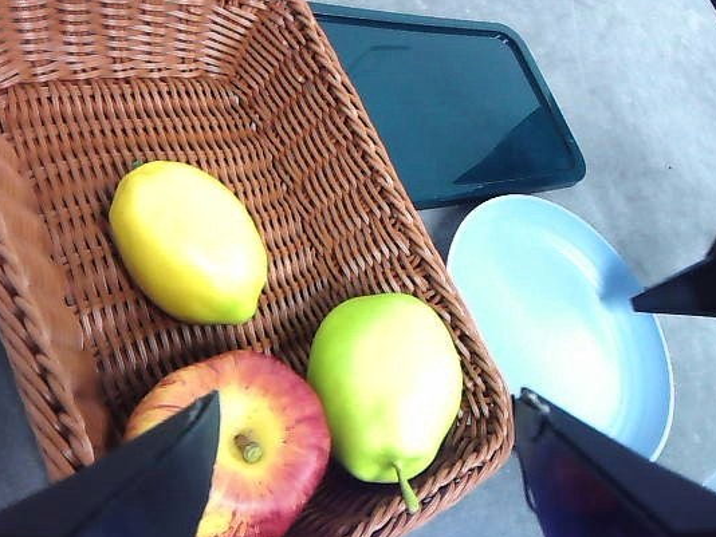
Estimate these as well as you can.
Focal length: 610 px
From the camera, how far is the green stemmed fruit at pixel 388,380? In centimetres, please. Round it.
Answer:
Approximately 25 centimetres.
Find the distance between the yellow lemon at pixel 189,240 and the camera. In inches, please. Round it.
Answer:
10 inches from the camera.
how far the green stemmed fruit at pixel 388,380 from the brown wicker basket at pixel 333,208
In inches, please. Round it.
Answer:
Just about 5 inches.
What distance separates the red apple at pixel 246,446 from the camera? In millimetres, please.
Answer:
Roughly 212 millimetres.
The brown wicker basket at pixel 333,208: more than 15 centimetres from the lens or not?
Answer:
Yes.
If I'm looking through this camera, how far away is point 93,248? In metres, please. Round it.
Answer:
Estimated at 0.28 metres.
